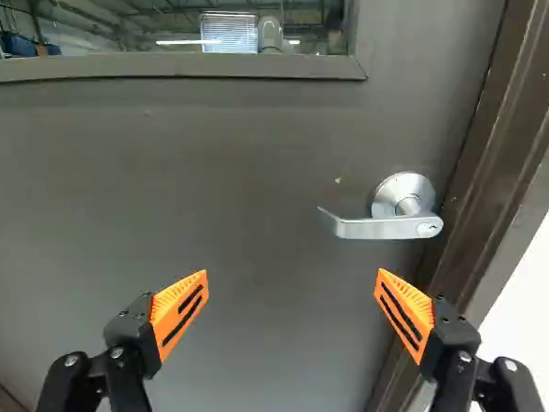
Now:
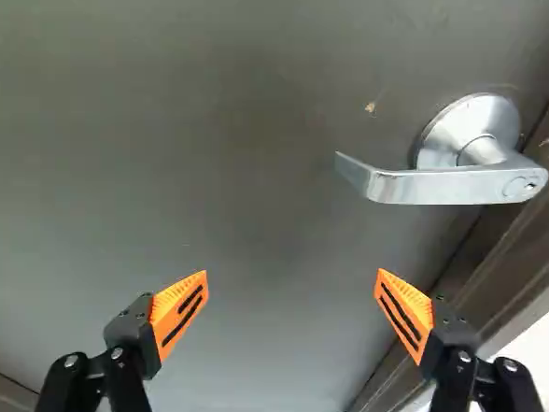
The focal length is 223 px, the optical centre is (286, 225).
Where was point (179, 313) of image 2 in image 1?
on the gripper
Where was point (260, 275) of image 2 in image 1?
[266, 295]
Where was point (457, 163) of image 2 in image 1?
[395, 213]
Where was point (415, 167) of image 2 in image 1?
[370, 215]
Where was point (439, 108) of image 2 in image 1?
[381, 179]
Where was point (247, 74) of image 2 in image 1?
[264, 162]
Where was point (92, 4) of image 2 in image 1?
[180, 126]
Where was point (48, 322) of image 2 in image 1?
[81, 340]
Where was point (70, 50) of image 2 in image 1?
[162, 148]
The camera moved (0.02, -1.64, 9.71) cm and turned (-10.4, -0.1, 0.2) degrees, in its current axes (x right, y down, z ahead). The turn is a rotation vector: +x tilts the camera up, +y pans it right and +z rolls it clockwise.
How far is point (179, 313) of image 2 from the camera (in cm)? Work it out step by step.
Same point in image 1: it moves with the camera, so can't triangulate
Estimated depth ≈ 14.4 cm
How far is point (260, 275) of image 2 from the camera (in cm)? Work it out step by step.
Same point in image 1: (266, 295)
Lens distortion: small
Without the rotation = (266, 295) rotated by (10.4, 0.1, -0.2) degrees = (267, 253)
Disparity in y = 253 − 275 = -22 px
Pixels from centre = 253 − 225 = 28 px
Depth = (focal length × move down − pixels from centre × move ahead) ÷ disparity = (223 × (-1.64) − 28 × 9.71) ÷ (-22) = (-365.72 − 271.88) ÷ (-22) = -637.6 ÷ (-22) = 29.0 cm
